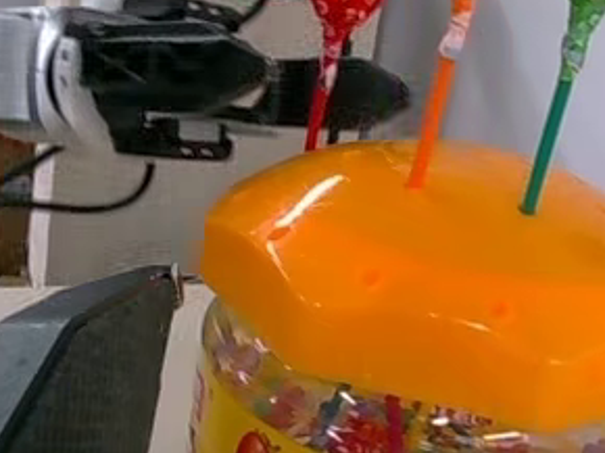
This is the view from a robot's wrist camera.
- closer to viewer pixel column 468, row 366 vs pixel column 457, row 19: pixel column 468, row 366
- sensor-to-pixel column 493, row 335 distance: 16.0 centimetres
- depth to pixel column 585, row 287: 16.7 centimetres
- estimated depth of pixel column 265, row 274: 18.1 centimetres
